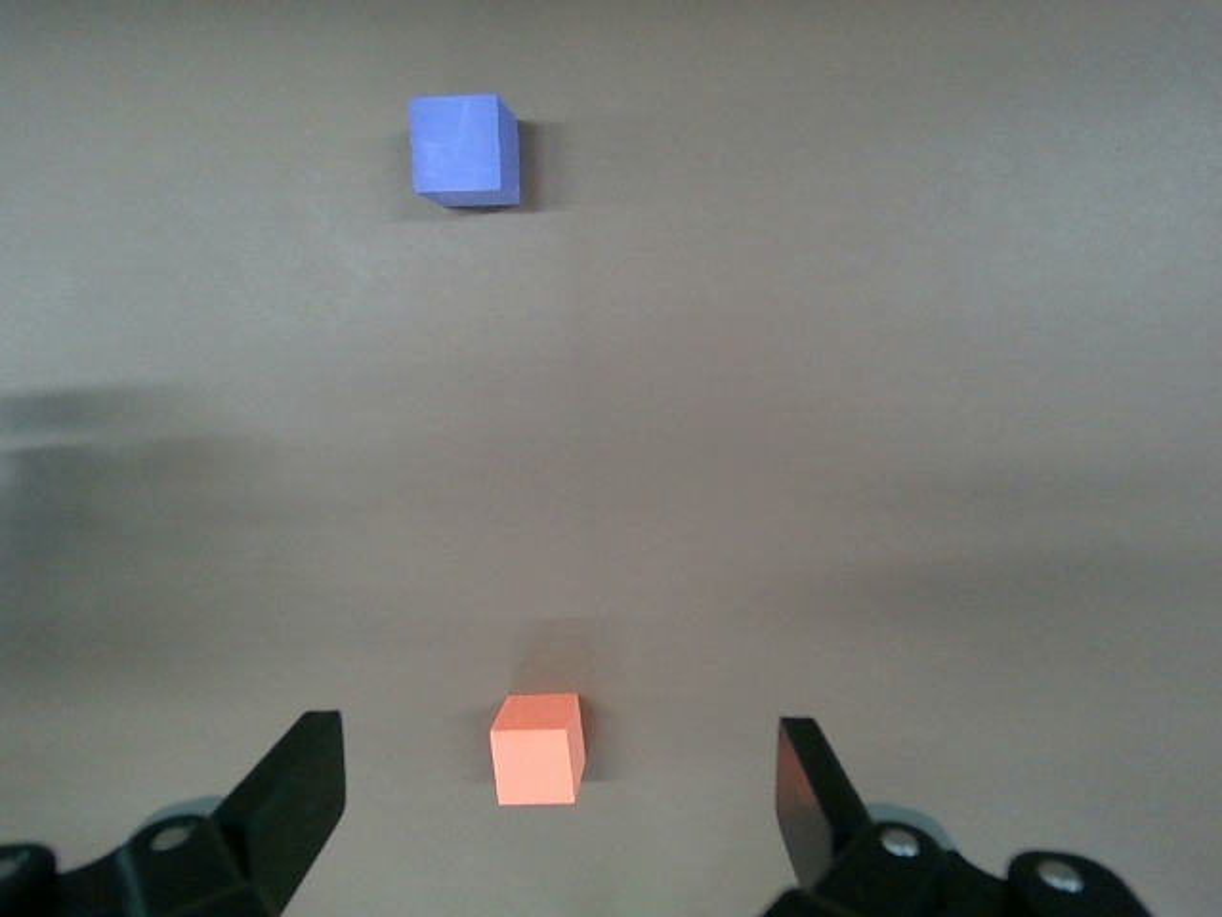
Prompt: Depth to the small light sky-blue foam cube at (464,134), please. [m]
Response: Around 0.483 metres.

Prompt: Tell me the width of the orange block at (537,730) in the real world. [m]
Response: Around 0.070 metres.

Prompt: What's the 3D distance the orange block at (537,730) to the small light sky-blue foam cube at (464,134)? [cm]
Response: Around 42.9 centimetres.

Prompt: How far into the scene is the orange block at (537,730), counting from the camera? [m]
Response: Around 0.561 metres.

